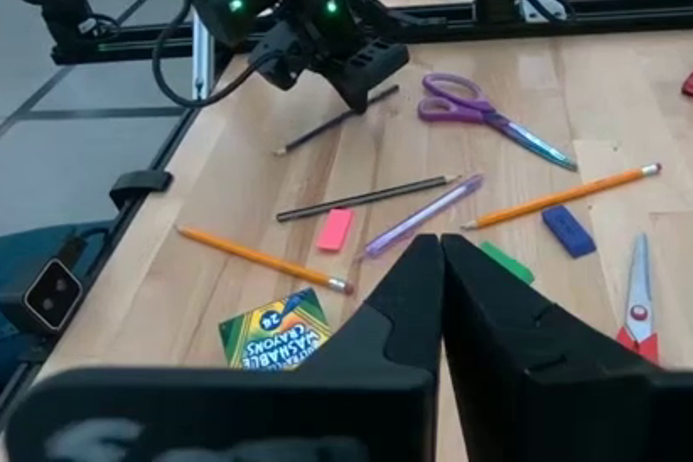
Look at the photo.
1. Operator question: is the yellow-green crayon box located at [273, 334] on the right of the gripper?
no
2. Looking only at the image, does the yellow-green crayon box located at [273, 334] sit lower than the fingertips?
yes
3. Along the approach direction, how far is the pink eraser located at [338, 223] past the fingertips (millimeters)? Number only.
331
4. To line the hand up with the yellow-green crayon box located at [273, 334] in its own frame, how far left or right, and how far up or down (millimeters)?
left by 87, down by 188
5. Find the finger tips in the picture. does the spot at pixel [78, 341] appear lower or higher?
lower
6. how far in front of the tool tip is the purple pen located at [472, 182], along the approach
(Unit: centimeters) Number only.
35.9
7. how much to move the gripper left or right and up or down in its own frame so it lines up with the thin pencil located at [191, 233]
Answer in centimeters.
left by 18.4, down by 17.7
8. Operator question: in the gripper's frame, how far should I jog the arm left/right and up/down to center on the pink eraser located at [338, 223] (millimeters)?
left by 51, down by 163
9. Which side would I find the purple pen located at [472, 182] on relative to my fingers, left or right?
right
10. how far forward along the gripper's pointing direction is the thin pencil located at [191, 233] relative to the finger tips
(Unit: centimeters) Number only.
33.8
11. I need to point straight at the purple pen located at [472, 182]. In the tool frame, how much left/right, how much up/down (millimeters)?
right by 69, down by 137
